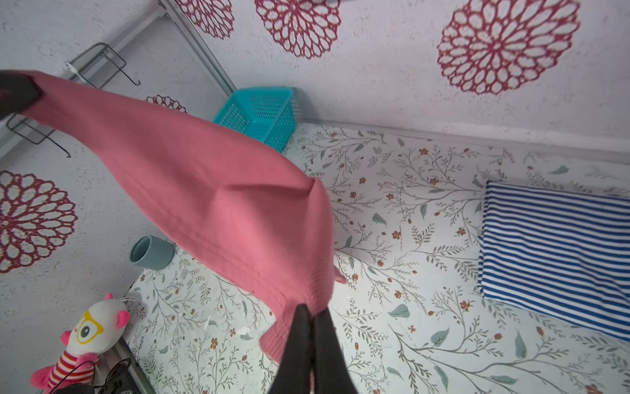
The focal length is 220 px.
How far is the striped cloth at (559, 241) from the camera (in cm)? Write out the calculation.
True span ≈ 18.4 cm
Endpoints: (550, 315), (566, 192)
Span in pixels = √((566 - 550)² + (315 - 192)²) = 124 px
Depth = focal length · true span / span in pixels = 220 · 18.4 / 124 = 32.6 cm
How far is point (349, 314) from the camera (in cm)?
39.4
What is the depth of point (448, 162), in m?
0.462
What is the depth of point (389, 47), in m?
0.435
